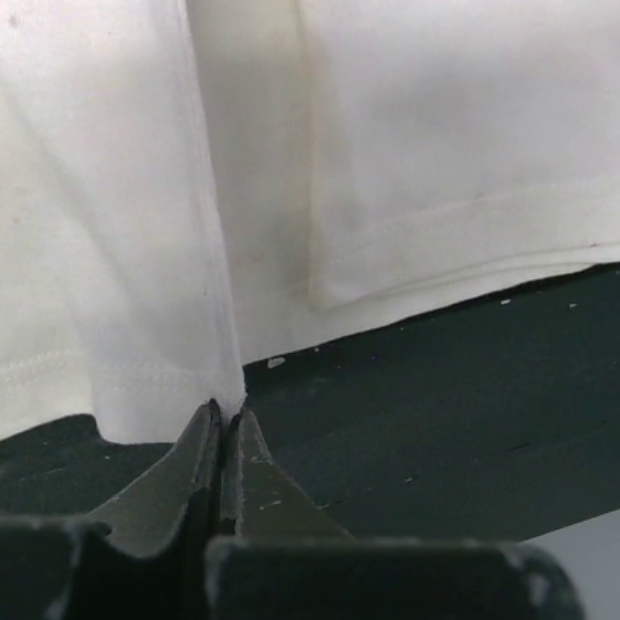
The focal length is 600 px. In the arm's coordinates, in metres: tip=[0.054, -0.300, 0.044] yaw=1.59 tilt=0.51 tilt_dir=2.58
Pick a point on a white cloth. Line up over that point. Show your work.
White cloth: pixel (3, 255)
Spot straight below the gripper: (217, 394)
Offset right in the picture ≈ -0.049 m
Offset up in the picture ≈ 0.037 m
Picture right, in the arm's axes = (cos(yaw), sin(yaw)) = (cos(1.59), sin(1.59)) = (-0.019, 1.000)
Picture up, in the arm's axes = (-sin(yaw), cos(yaw)) = (-1.000, -0.019)
Move = offset right · picture right + offset up · picture up = -0.049 · (-0.019, 1.000) + 0.037 · (-1.000, -0.019) = (-0.036, -0.050) m
Target = tip + move = (0.054, -0.300) + (-0.036, -0.050) = (0.018, -0.350) m
Length of the move = √((-0.036)² + (-0.050)²) = 0.062 m
Lined up before moving (within 0.02 m)? 0.062 ≥ 0.02, so no
